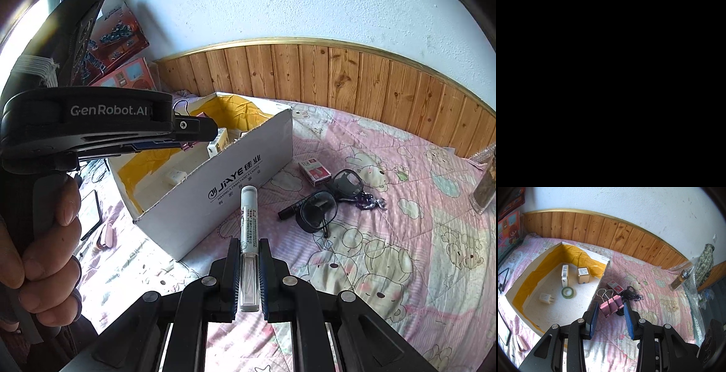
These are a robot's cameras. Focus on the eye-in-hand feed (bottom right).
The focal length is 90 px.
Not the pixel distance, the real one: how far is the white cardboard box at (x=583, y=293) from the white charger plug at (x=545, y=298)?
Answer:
14.6 cm
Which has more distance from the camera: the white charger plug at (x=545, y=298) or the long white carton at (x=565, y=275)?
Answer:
the long white carton
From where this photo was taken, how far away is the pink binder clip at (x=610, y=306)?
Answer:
12.5 cm
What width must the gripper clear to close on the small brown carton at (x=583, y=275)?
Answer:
4.6 cm
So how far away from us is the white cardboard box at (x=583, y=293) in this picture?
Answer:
32.4 cm
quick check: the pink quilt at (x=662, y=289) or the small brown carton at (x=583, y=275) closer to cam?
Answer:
the small brown carton
